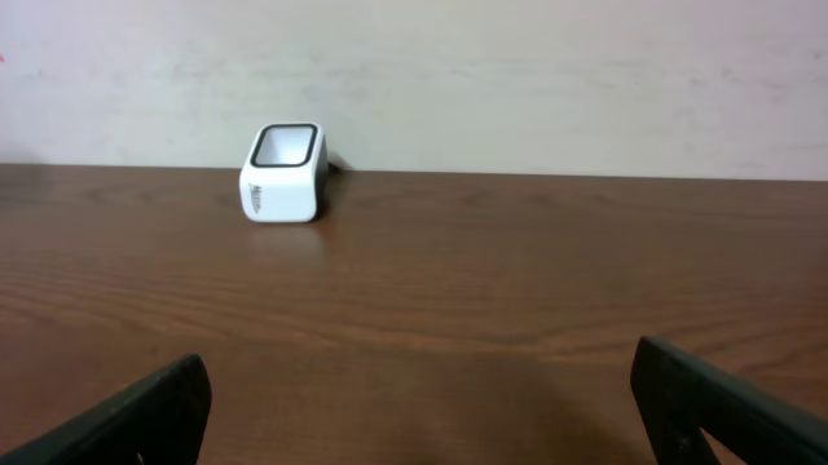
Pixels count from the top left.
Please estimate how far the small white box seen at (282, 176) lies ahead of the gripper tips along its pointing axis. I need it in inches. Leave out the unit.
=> 14.8
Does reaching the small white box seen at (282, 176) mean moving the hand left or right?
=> left
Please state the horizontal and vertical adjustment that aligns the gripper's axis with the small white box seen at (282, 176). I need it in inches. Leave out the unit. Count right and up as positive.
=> -5.7, -2.6
